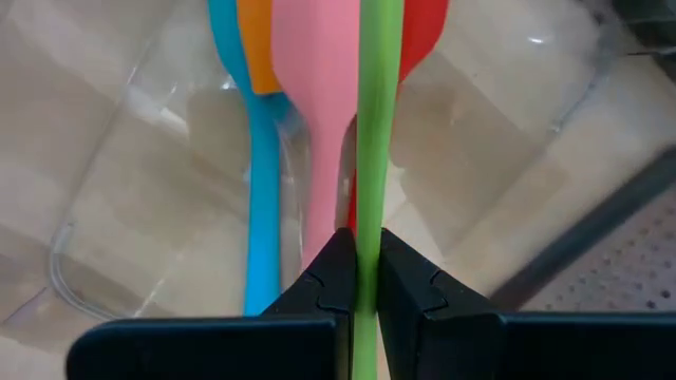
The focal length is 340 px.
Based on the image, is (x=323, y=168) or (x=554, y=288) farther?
(x=554, y=288)

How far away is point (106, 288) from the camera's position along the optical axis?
0.157 m

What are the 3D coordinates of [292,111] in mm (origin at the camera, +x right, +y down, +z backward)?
(-16, -27, -123)

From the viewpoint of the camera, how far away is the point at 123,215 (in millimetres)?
144

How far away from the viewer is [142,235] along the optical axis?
0.148m

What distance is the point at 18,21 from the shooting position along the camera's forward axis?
4.60 inches

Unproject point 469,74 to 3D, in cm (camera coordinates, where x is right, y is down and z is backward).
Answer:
(5.1, -4.4, -13.3)

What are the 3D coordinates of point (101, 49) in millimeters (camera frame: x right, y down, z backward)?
(-83, -49, -121)

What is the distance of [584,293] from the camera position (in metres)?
0.167

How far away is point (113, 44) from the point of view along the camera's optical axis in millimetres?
121

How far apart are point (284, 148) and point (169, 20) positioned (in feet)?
0.194

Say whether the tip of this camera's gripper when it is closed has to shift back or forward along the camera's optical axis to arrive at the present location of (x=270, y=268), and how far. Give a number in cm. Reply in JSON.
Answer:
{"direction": "forward", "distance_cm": 3.8}

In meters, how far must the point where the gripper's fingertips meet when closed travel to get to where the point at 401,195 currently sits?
0.047

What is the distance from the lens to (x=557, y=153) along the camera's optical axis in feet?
0.483

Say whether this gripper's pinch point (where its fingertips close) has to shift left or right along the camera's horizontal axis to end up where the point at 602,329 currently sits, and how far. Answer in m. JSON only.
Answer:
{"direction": "right", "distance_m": 0.017}

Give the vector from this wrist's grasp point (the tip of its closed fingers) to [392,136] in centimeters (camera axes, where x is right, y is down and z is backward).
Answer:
(1.2, -3.9, -3.0)

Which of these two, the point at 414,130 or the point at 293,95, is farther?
the point at 414,130

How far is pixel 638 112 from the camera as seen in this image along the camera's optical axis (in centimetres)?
14.3

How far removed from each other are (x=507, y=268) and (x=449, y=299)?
0.399 ft

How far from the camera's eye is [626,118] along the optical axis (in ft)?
0.470

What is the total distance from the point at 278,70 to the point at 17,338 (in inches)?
7.20

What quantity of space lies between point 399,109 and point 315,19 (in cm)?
5.2

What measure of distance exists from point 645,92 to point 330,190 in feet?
0.446

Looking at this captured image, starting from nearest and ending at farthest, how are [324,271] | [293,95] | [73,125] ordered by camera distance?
[324,271] → [293,95] → [73,125]

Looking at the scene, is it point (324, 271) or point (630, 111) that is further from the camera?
point (630, 111)

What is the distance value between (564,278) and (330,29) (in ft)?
0.515

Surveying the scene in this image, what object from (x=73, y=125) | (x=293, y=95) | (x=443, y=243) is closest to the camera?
(x=293, y=95)
